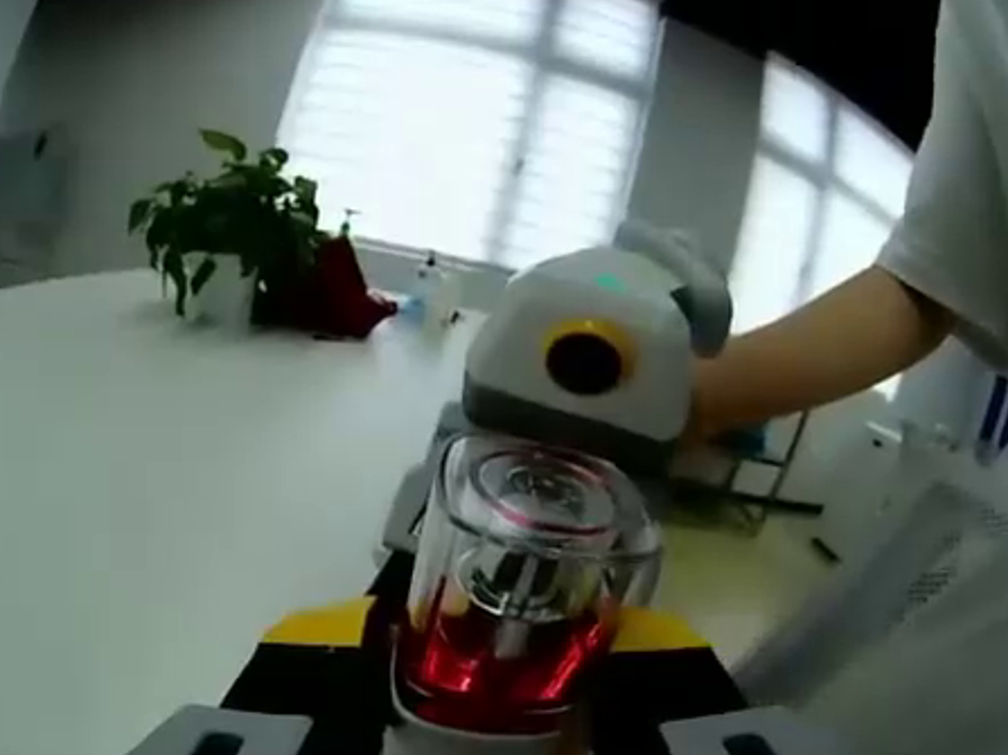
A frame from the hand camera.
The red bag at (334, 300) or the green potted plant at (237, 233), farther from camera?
The red bag, I'd say.
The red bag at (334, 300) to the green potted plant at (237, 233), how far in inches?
That's roughly 9.8 inches.
